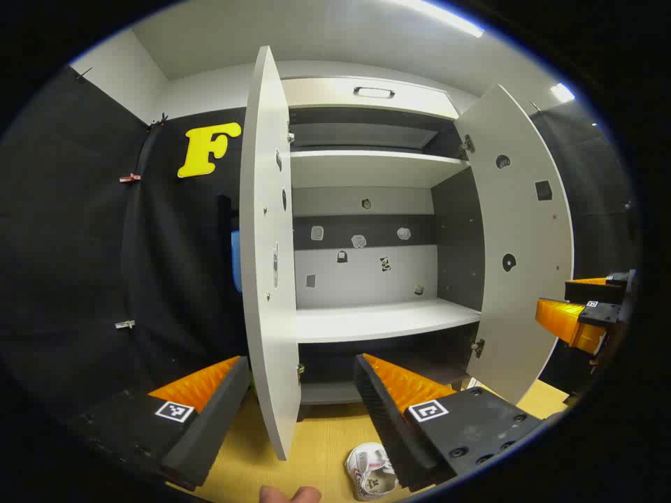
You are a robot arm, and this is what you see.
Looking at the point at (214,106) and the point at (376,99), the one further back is the point at (214,106).
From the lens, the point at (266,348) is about 0.199 m away.
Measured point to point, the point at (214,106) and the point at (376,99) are 0.986 m apart.
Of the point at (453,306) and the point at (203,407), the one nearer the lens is the point at (203,407).
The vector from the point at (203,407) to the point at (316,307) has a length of 0.642 m.
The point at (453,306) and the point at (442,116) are 0.627 m apart.
